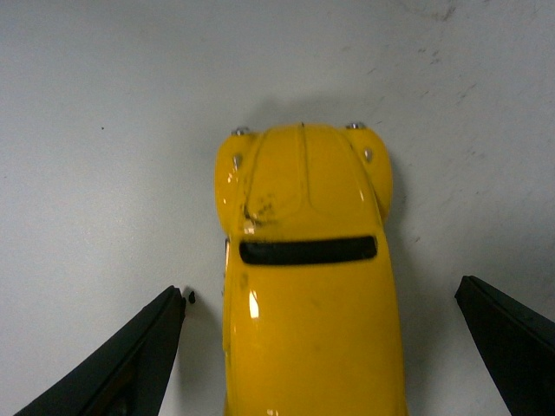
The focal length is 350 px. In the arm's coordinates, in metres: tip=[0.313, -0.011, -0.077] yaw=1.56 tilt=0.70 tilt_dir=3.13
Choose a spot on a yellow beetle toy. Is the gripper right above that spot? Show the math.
Yellow beetle toy: pixel (308, 269)
Going straight down, the gripper lands at: (304, 289)
Error right in the picture ~ -0.001 m
Error up in the picture ~ 0.006 m
Picture right, in the arm's axes = (cos(yaw), sin(yaw)) = (cos(1.56), sin(1.56)) = (0.011, 1.000)
Picture up, in the arm's axes = (-sin(yaw), cos(yaw)) = (-1.000, 0.011)
Move = error right * picture right + error up * picture up = -0.001 * (0.011, 1.000) + 0.006 * (-1.000, 0.011) = (-0.006, -0.001) m
Target = tip + move = (0.313, -0.011) + (-0.006, -0.001) = (0.307, -0.012) m
Distance to move = sqrt((-0.006)**2 + (-0.001)**2) = 0.006 m
Lined up (within 0.02 m)? 0.006 < 0.02, so yes
